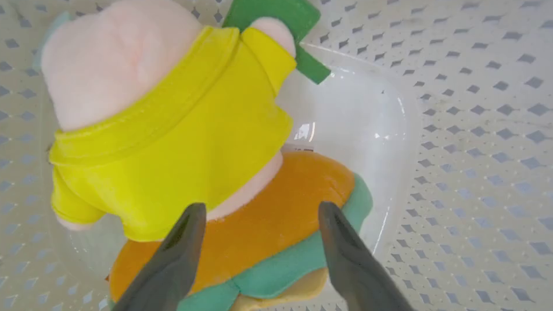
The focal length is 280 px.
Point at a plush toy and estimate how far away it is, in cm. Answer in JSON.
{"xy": [163, 82], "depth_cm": 10.9}
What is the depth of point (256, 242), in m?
0.126
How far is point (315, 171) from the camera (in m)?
0.140
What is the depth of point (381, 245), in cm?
23.1
